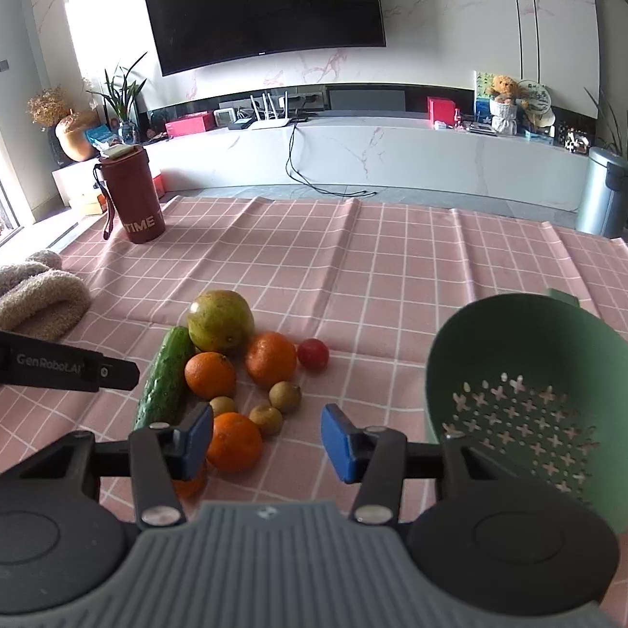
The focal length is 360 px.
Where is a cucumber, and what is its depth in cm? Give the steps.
Position in the image: (165, 389)
Opposite edges: (149, 374), (187, 387)
Size in pixels = √((187 - 149)² + (387 - 374)²) = 40 px
True size ≈ 3.4 cm
Distance from the camera = focal length · true size / size in pixels = 360 · 3.4 / 40 = 30.6 cm
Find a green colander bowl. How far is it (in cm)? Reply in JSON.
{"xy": [530, 376], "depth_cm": 24.6}
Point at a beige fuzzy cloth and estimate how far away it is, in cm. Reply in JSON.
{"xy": [33, 299], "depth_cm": 37.4}
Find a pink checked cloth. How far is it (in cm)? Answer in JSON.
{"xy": [366, 278], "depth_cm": 40.0}
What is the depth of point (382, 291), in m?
0.38
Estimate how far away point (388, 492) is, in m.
0.06
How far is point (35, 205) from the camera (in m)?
2.17
